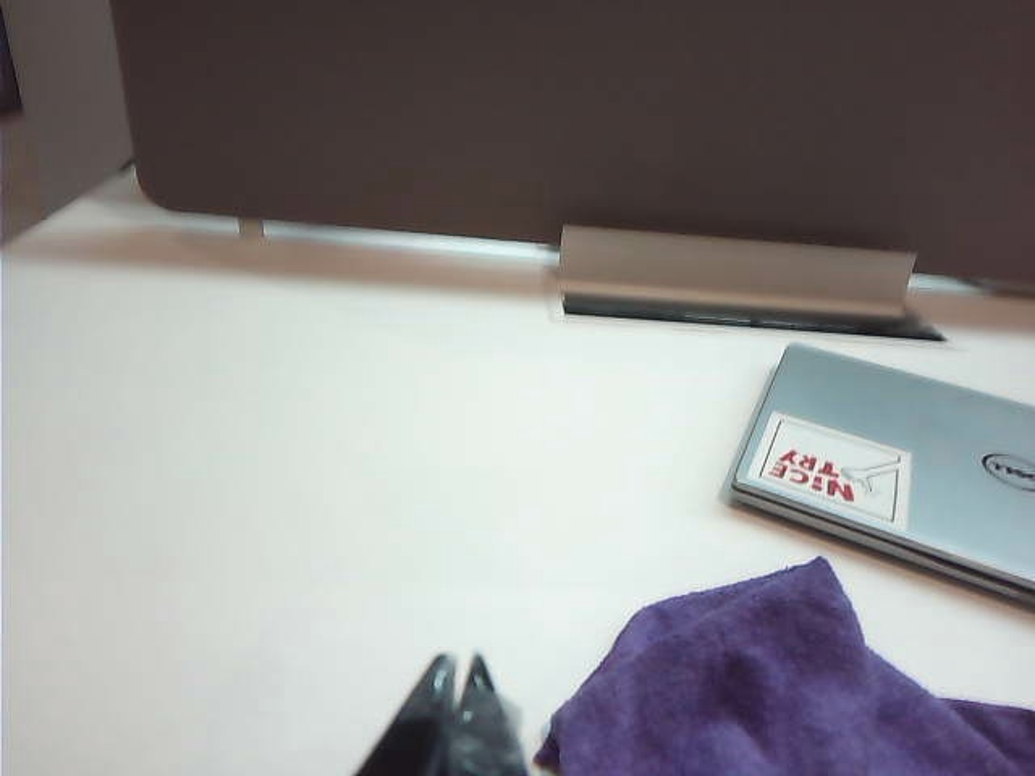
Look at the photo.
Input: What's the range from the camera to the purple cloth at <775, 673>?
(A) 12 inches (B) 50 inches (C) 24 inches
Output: A
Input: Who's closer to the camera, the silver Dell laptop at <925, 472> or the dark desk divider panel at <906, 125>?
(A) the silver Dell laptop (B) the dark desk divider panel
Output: A
